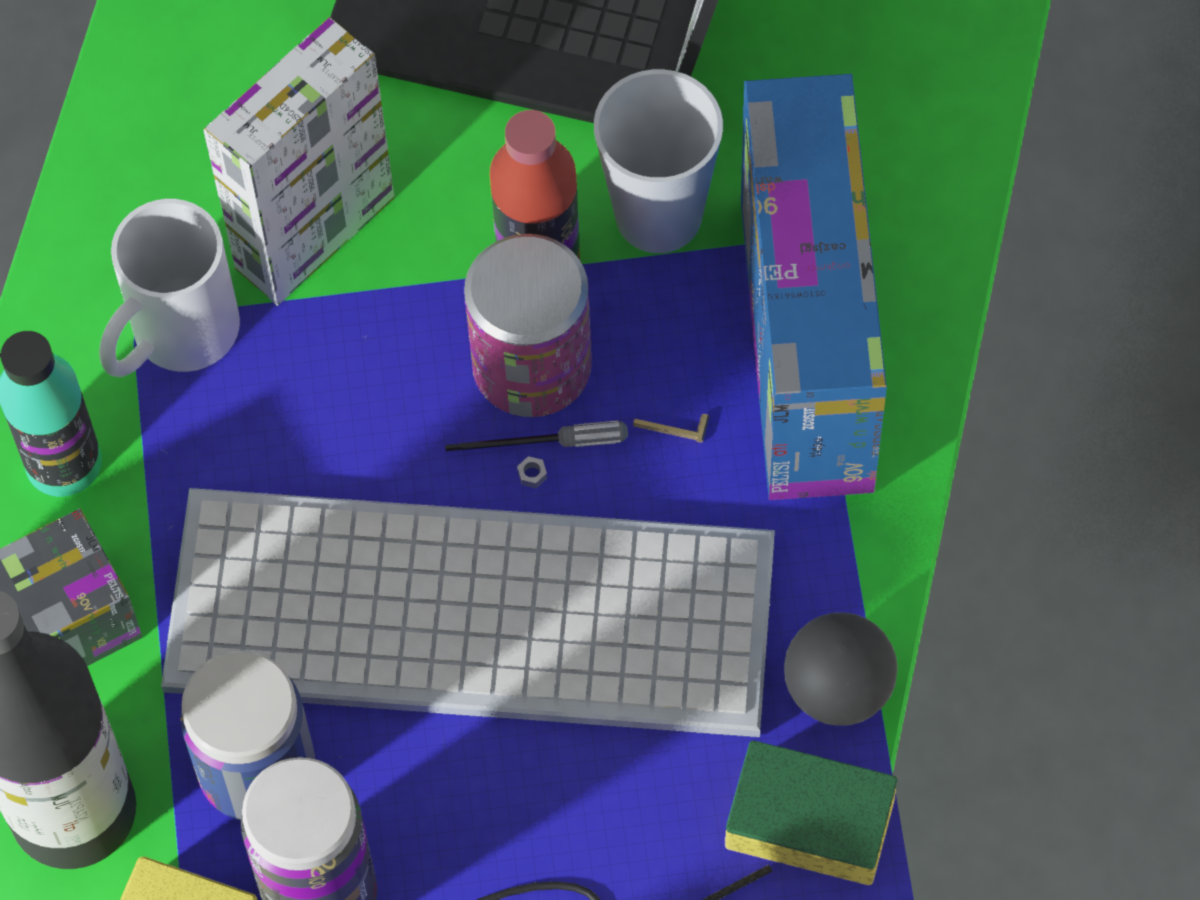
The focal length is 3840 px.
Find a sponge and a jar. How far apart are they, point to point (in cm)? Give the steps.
Sponge: at (810, 812), depth ≈ 222.5 cm
Jar: at (307, 834), depth ≈ 210.2 cm
Gap in the image plane ≈ 28.2 cm
Depth gap = 222.5 - 210.2 = 12.3 cm
Distance = √(gap in the image plane² + depth gap²) = √(28.2² + 12.3²) = 30.8 cm
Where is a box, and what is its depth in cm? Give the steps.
Pixel: (811, 287)
Opposite edges: (793, 78), (832, 495)
Size in pixels = √((832 - 793)² + (495 - 78)²) = 419 px
Physical size ≈ 25.5 cm
Depth = focal length × physical size / size in pixels = 3840 × 25.5 / 419 = 233.7 cm
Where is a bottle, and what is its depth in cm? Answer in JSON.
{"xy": [47, 416], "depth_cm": 225.8}
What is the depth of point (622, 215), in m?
2.38
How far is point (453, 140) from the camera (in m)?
2.46
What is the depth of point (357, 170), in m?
2.37
